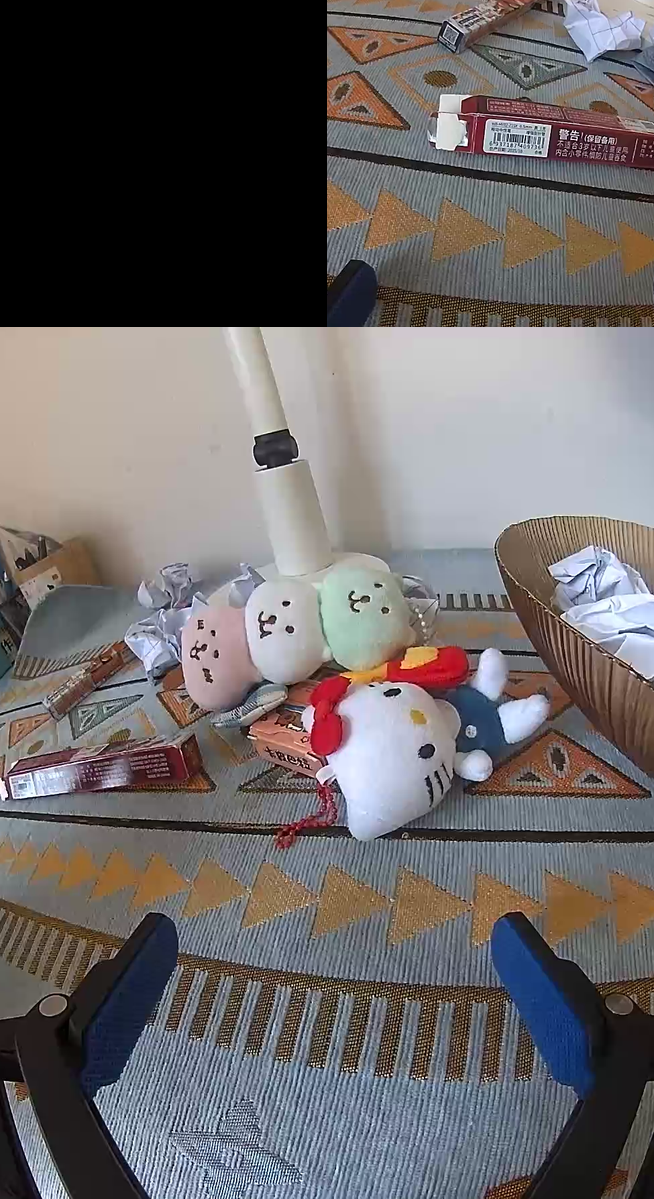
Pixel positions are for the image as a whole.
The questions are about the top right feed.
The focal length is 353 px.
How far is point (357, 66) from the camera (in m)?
0.187
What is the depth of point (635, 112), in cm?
21.9
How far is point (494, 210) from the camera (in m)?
0.147
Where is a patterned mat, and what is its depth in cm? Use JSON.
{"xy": [402, 241], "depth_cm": 12.8}
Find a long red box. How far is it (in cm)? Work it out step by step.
Location: (585, 141)
Edges: (581, 159), (585, 109)
Apparent span = √((585 - 581)² + (159 - 109)²) = 50 px
Physical span ≈ 2.6 cm
Distance from the camera = focal length · physical span / apparent span = 353 · 2.6 / 50 = 18.4 cm
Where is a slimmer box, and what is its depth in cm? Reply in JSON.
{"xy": [502, 14], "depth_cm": 22.8}
